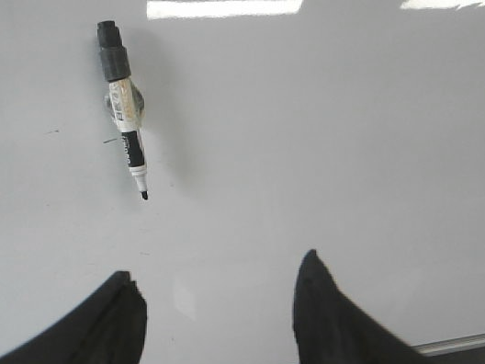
1. In the hand cam, gripper up or down to aim squarely at the marker? Reply in plain English.
For pointing at the marker, the required shift in the wrist image is up.
2. How far across, left or right, is the marker from the jaws, in centimetres? Reply in plain English.
To be in line with the marker, the fingertips should slide 6.7 centimetres to the left.
3. Tell me whether the jaws would still fall short of the marker once pushed 30 centimetres along their axis. (Y/N)
N
